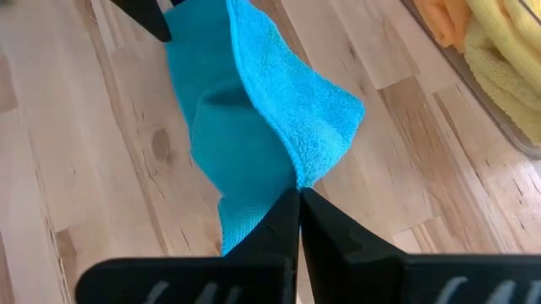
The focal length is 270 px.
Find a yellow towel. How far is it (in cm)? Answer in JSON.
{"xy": [513, 95], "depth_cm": 21.3}
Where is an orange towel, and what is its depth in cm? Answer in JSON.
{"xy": [445, 13], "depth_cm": 22.9}
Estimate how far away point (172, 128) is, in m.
0.247
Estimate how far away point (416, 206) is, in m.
0.228
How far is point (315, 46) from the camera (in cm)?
25.6
